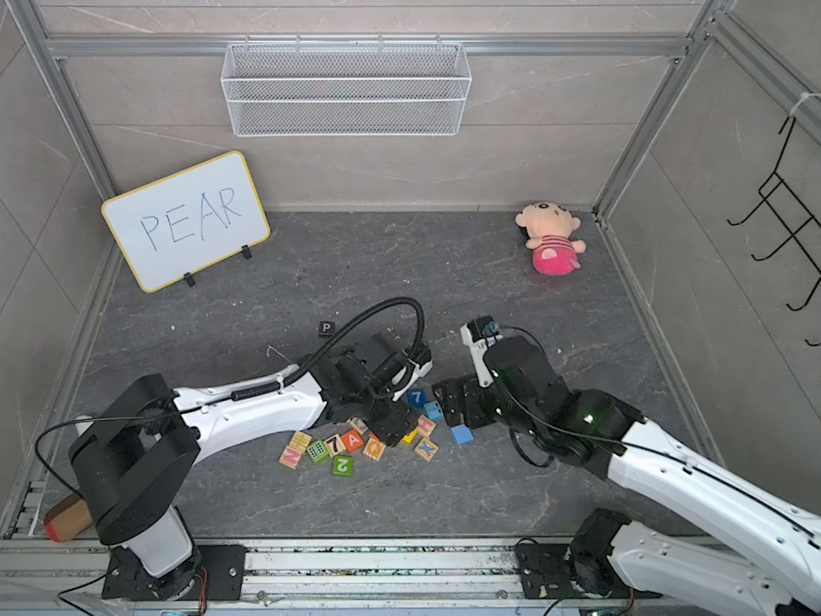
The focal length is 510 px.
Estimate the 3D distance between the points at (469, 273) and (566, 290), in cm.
20.6
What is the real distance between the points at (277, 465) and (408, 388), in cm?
28.1
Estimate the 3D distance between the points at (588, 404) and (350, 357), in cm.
28.6
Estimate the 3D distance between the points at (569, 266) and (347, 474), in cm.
61.7
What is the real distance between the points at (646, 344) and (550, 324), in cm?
18.3
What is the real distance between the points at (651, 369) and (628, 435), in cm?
52.7
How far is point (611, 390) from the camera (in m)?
0.946
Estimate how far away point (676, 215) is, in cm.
99.8
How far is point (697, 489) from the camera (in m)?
0.476
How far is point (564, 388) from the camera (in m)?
0.603
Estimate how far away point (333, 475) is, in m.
0.842
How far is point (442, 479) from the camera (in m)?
0.843
